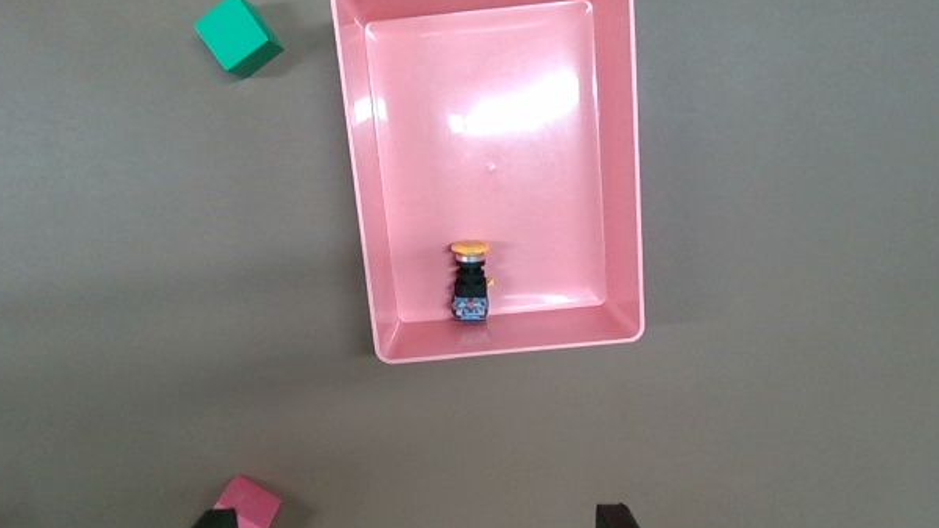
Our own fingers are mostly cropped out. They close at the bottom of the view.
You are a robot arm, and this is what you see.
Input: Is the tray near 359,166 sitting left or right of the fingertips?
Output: left
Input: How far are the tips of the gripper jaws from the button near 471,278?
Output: 44.7 cm
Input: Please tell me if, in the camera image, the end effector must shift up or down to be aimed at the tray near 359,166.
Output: up
